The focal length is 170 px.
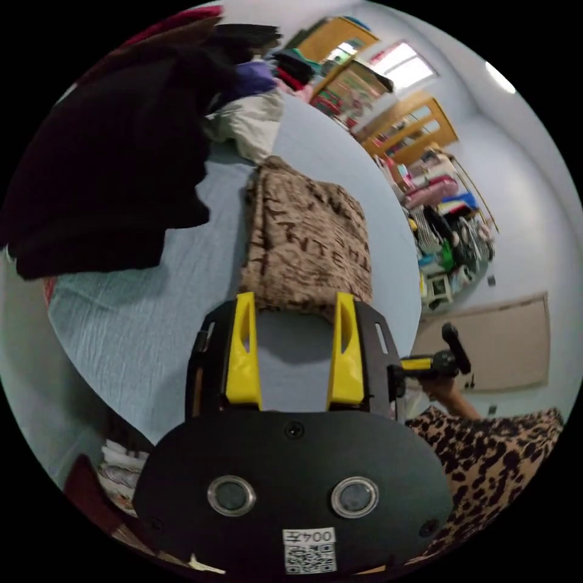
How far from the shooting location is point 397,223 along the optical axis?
0.705 metres

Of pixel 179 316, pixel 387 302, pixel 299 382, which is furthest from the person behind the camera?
pixel 387 302

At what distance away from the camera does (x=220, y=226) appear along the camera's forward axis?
0.259 metres

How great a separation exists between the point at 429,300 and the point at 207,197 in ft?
8.013

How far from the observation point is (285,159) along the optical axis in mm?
365

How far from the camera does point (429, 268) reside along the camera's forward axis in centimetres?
169.3

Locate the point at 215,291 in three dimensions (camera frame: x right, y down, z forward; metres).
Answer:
(-0.116, -0.010, 0.241)

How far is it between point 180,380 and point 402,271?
29.83 inches

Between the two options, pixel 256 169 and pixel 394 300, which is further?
pixel 394 300

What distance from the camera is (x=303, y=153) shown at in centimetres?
41.3

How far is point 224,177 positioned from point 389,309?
1.831 feet

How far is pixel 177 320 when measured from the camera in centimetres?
20.6

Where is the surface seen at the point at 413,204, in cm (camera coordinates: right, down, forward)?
(166.9, -129.4, 185.6)

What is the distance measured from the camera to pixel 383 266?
1.695ft

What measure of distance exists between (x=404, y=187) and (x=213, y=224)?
2.875m

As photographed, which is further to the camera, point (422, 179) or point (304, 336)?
point (422, 179)

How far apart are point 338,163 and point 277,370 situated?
69.3 cm

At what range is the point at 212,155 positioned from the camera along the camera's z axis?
26.5 cm

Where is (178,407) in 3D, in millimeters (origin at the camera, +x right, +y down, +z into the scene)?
(-165, 157, 182)

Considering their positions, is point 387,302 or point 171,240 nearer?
point 171,240

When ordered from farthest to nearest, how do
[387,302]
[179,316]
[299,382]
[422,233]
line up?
[422,233] → [387,302] → [299,382] → [179,316]

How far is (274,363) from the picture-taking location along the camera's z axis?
27.0 cm

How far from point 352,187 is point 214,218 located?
1.653 feet
